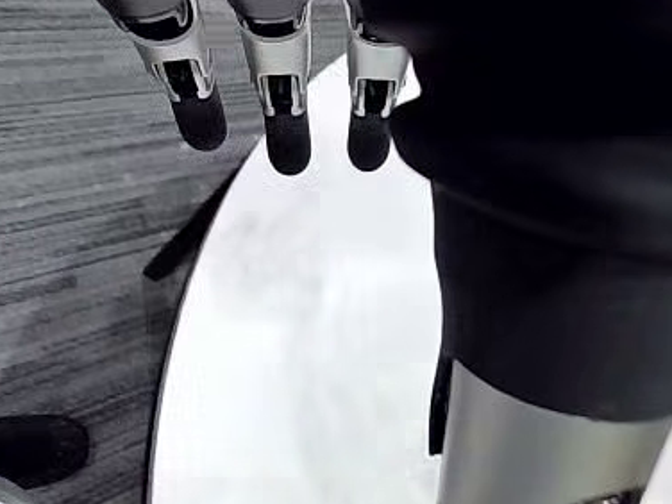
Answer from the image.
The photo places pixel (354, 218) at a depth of 0.349 m.
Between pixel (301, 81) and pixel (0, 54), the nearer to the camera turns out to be pixel (301, 81).
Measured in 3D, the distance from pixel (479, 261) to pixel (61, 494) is 0.656 m.
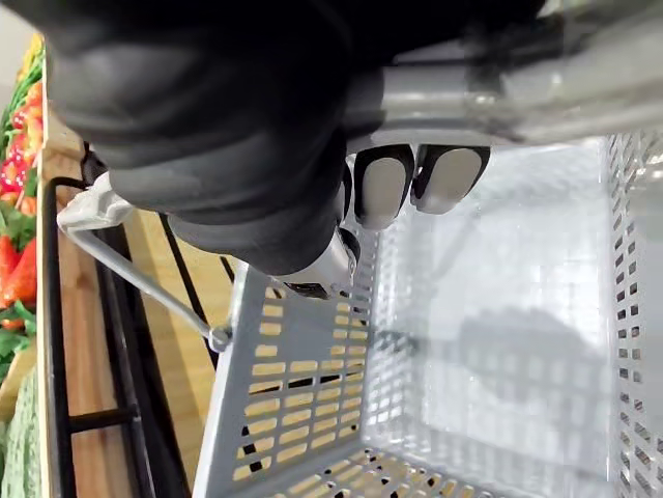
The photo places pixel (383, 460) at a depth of 0.291 m.
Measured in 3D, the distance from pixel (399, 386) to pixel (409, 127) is 0.304 m.
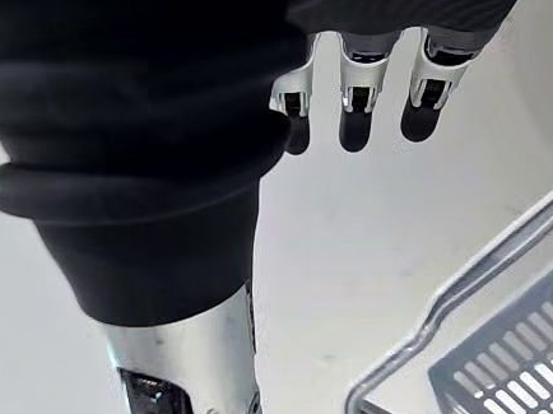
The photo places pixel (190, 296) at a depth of 0.095 m.
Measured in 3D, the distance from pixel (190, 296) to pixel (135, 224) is 0.038 m.
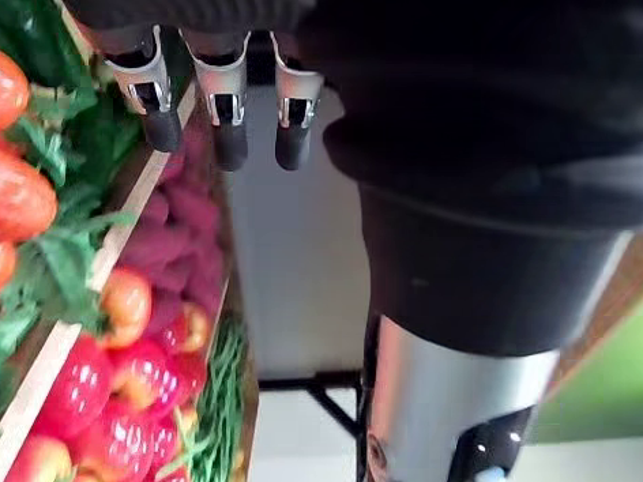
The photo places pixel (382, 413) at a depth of 0.136 m.
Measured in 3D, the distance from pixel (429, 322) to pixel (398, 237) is 0.023 m.
